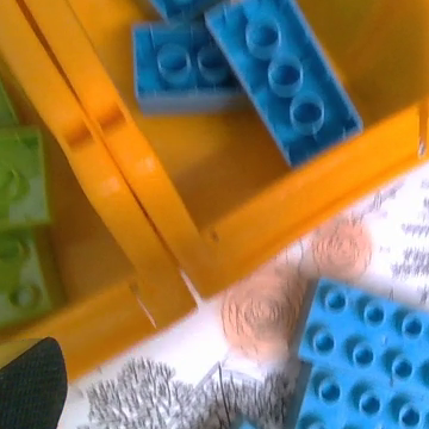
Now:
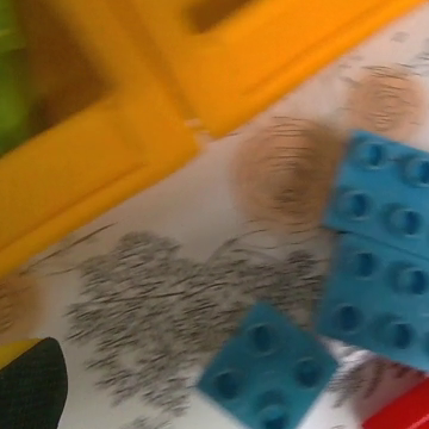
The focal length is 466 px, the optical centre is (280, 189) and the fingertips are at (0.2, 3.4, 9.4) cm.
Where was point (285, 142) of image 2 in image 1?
[265, 282]
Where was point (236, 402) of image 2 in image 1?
out of view
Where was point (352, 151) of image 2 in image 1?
[320, 297]
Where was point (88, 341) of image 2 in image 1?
out of view
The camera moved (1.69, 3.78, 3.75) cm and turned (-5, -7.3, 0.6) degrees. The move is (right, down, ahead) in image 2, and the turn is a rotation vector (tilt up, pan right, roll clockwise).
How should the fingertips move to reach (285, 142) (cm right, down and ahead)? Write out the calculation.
Same point in image 1: (265, 282)
Lens distortion: small
Corrected for the turn = (265, 282) rotated by (5, 7.3, -0.6) degrees = (325, 240)
Shift in y = 240 − 142 = 98 px
Pixels from centre = 240 − 189 = 51 px
Depth = (focal length × move down − pixels from centre × move ahead) / shift = (466 × 3.78 − 51 × 3.75) / 98 = (1761.48 − 191.25) / 98 = 1570.23 / 98 = 16.0 cm
Right of the camera = (x − centre x) × depth / focal length = (285 − 280) × 16.0 / 466 = 0.2 cm
Down from the camera = (y − centre y) × depth / focal length = (142 − 189) × 16.0 / 466 = -1.6 cm
Offset = (right, down, depth) − fingertips = (0.2, -1.6, 16.0) − (0.2, 3.4, 9.4) = (0.0, -5.0, 6.6) cm
Between the fingers? no
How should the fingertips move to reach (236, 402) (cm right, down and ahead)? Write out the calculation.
Same point in image 1: out of view, so can't triangulate
Depth ≈ 13.1 cm
Right of the camera = (x − centre x) × depth / focal length = (236 − 280) × 13.1 / 466 = -1.2 cm
Down from the camera = (y − centre y) × depth / focal length = (402 − 189) × 13.1 / 466 = 6.0 cm
Offset = (right, down, depth) − fingertips = (-1.2, 6.0, 13.1) − (0.2, 3.4, 9.4) = (-1.4, 2.6, 3.7) cm
Between the fingers? no
